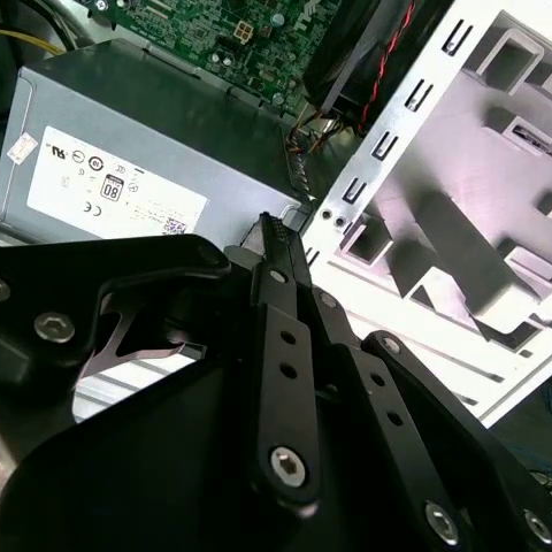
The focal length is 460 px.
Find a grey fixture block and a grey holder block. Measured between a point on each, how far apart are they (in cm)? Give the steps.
Grey fixture block: pixel (499, 299), depth ≈ 25.0 cm
Grey holder block: pixel (507, 56), depth ≈ 29.2 cm
Gap across the image ≈ 15.8 cm
Depth gap = 29.2 - 25.0 = 4.2 cm
Straight-line distance = √(gap across the image² + depth gap²) = √(15.8² + 4.2²) = 16.3 cm
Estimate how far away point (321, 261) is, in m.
0.213
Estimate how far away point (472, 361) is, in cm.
46.6
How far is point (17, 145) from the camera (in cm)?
20.3
